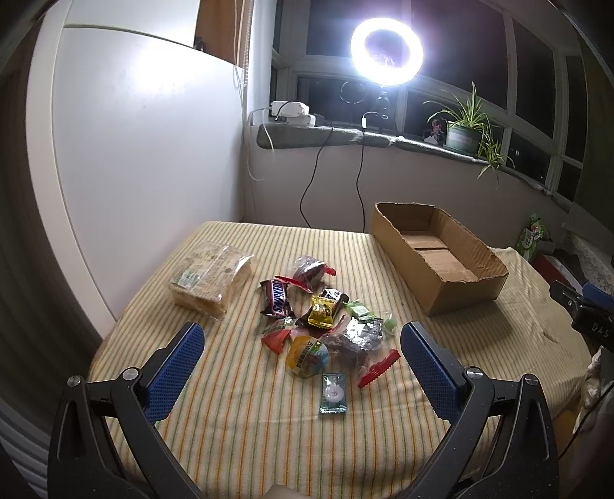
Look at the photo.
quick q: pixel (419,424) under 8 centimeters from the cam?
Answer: no
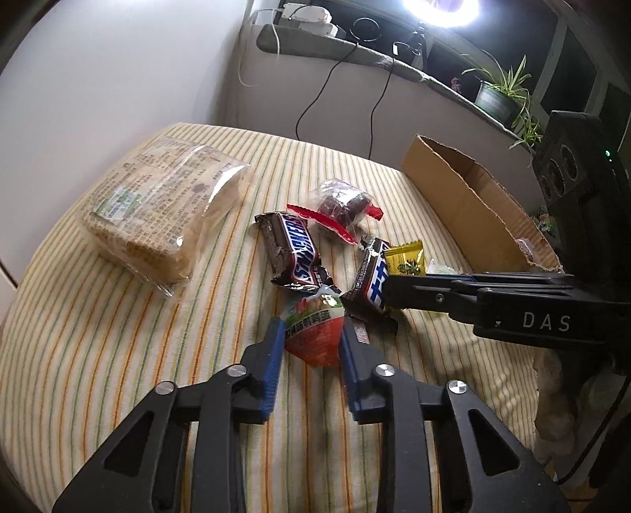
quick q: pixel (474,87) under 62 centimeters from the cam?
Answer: no
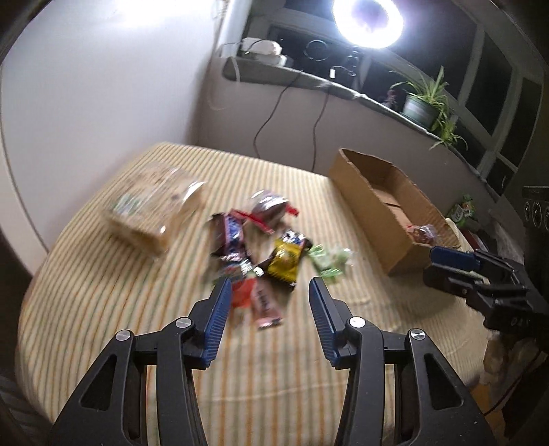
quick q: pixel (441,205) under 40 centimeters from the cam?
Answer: no
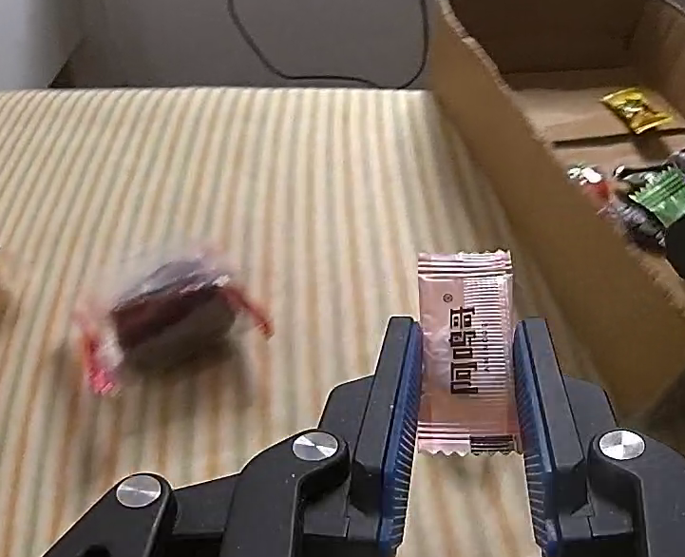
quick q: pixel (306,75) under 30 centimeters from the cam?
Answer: no
